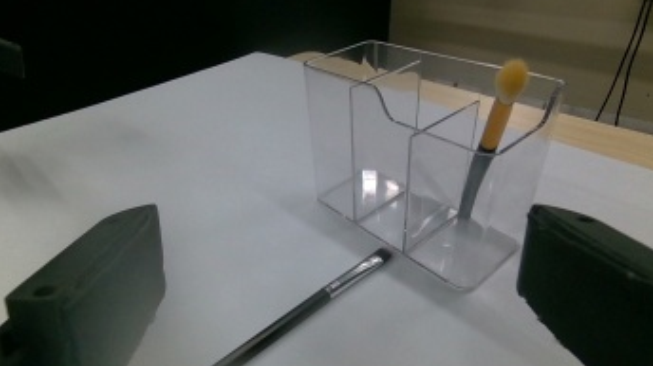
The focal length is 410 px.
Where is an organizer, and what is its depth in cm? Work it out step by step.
Pixel: (399, 99)
Opposite edges: (311, 141), (534, 189)
Span in the image = √((534 - 311)² + (189 - 141)²) = 228 px
True span ≈ 13.0 cm
Depth = focal length × true span / span in the image = 410 × 13.0 / 228 = 23.4 cm
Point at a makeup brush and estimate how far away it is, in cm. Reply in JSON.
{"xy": [511, 78], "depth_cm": 12.7}
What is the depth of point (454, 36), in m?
1.525
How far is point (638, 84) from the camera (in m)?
1.170
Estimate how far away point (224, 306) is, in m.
0.226
